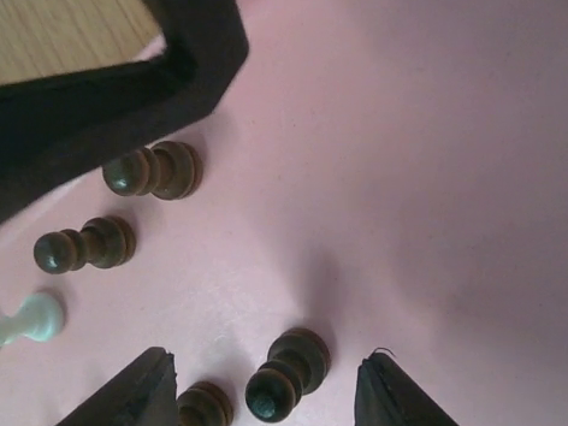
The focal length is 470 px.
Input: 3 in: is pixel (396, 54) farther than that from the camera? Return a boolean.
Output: True
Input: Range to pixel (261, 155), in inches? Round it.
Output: 5 in
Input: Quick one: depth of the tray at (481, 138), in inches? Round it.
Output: 4 in
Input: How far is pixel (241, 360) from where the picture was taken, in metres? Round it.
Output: 0.13 m
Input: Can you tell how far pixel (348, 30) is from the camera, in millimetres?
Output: 112 mm
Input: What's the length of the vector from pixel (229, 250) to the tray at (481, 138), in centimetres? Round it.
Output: 7 cm
